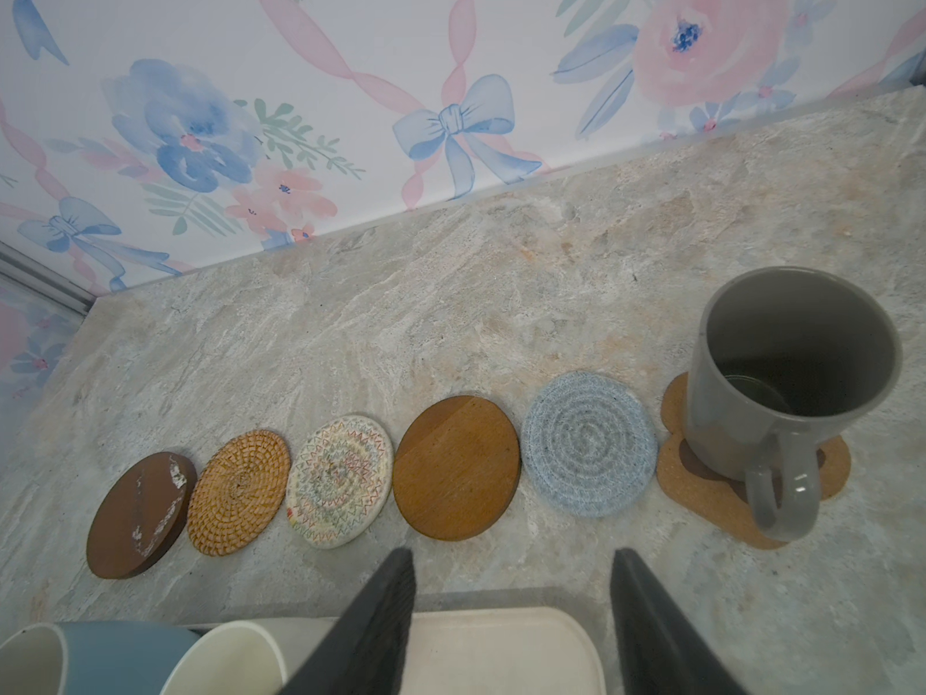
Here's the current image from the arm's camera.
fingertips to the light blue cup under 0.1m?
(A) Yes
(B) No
(B)
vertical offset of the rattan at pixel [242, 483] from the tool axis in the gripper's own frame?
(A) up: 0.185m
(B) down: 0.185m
(B)
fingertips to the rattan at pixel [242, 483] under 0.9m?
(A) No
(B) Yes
(B)
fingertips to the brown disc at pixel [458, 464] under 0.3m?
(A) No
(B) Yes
(B)
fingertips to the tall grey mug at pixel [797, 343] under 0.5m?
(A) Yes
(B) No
(A)
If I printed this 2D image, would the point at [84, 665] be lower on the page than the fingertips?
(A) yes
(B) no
(A)
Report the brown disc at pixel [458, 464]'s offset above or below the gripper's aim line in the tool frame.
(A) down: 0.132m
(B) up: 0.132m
(A)
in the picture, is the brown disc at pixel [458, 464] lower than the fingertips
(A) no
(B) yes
(A)
